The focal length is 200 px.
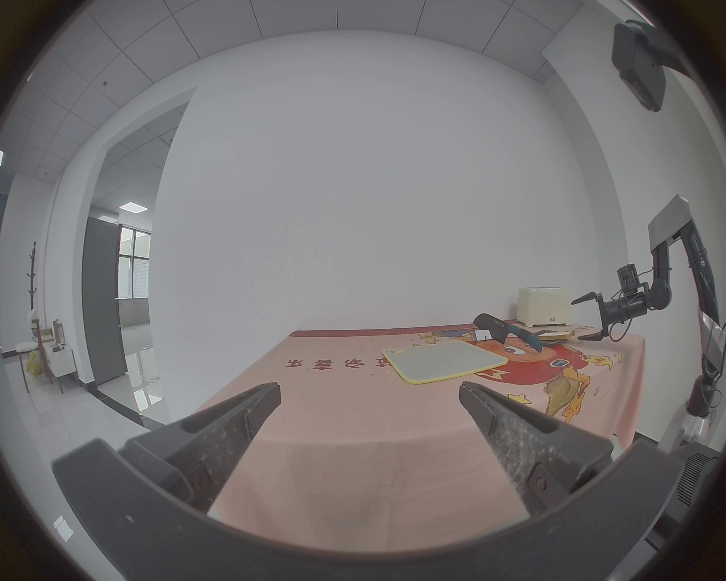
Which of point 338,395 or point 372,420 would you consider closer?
point 372,420

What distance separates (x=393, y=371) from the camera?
1.277 ft

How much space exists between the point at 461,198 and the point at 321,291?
2.508ft

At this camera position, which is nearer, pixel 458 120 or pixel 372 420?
pixel 372 420

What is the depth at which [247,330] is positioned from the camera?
2.506 feet

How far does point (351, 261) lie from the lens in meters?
0.794

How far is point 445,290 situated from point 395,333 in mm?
303

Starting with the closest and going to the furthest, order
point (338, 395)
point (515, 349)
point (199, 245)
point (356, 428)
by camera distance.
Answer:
1. point (356, 428)
2. point (338, 395)
3. point (515, 349)
4. point (199, 245)

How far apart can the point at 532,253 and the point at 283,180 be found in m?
1.297

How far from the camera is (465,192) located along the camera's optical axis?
81.9 cm

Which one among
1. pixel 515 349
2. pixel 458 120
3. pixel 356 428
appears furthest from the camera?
pixel 458 120

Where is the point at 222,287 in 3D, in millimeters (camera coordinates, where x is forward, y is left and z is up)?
(759, 619, 7)

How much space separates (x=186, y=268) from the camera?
74.6 cm

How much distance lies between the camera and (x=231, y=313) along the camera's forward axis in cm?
76.0

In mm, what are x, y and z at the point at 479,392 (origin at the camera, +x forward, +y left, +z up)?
(82, -58, -51)

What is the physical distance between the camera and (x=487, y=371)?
341mm

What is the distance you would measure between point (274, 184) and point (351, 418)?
915 millimetres

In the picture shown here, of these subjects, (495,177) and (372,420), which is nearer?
(372,420)

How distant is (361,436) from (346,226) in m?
0.735

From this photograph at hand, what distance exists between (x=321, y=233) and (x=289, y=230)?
13.8cm

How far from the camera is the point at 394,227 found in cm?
80.3

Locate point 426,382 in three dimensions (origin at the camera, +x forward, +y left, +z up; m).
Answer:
(0.328, -0.115, -0.169)

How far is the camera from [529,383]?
0.863 ft
